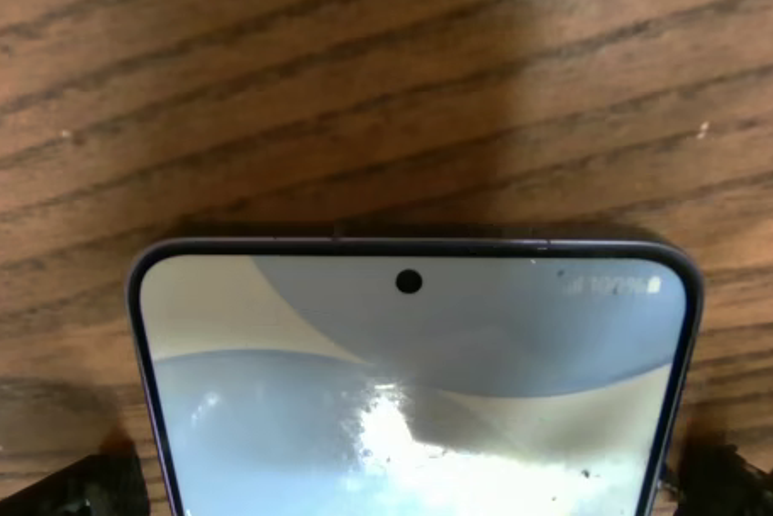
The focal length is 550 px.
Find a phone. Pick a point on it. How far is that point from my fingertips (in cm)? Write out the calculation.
Where the fingertips would meet: pixel (384, 485), depth ≈ 9.5 cm
Phone: pixel (412, 389), depth ≈ 7.7 cm
Forward = object depth - fingertip depth = 7.7 - 9.5 = -1.8 cm
Right of the fingertips ≈ 0.4 cm
Down from the fingertips ≈ -2.0 cm
Total distance = sqrt(forward^2 + right^2 + down^2) = sqrt((-1.8)^2 + 0.4^2 + (-2.0)^2) = 2.7 cm
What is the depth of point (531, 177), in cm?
7.3
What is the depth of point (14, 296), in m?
0.080
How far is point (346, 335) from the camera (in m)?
0.073
